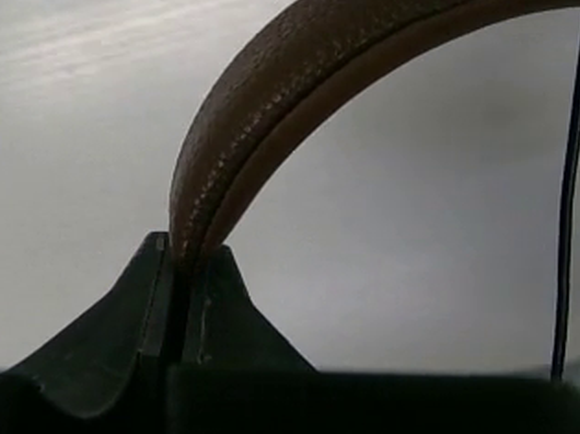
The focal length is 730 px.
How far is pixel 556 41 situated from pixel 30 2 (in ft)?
0.74

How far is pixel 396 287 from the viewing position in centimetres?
33.4

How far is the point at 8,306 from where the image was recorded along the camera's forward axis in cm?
35.4

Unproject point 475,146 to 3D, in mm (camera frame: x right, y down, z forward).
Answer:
(78, -30, 312)

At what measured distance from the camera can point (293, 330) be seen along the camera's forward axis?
1.131 feet

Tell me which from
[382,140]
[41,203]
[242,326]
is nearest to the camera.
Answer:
[242,326]

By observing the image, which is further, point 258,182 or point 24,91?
point 24,91

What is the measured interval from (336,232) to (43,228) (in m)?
0.14

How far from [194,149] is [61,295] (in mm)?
255

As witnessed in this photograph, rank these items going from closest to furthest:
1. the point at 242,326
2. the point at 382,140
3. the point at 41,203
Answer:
1. the point at 242,326
2. the point at 382,140
3. the point at 41,203

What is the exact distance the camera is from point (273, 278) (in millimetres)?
337

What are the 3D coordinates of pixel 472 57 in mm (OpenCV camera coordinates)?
(74, -66, 302)

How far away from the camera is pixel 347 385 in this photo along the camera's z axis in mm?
35

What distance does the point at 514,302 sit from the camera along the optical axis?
0.33 metres

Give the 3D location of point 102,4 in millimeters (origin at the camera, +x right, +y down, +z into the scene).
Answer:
(-82, -93, 306)

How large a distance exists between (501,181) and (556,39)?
0.202 feet

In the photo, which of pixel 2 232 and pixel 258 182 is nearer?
pixel 258 182

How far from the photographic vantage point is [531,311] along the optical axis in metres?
0.33

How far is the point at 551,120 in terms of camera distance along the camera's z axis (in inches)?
12.08

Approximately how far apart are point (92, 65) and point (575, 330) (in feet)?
0.80

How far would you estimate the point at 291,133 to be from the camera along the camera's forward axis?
0.11 m

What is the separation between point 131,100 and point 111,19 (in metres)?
0.04
